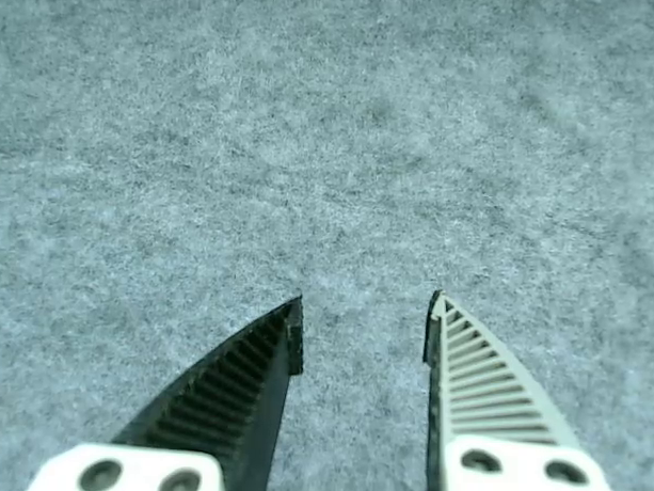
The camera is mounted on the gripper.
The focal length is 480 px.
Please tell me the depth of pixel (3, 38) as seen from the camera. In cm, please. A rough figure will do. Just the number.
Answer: 18
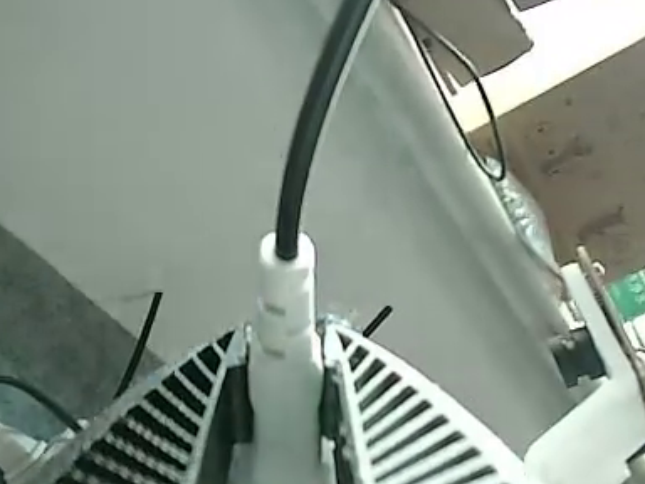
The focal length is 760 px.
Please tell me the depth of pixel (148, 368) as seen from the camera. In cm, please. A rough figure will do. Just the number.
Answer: 53
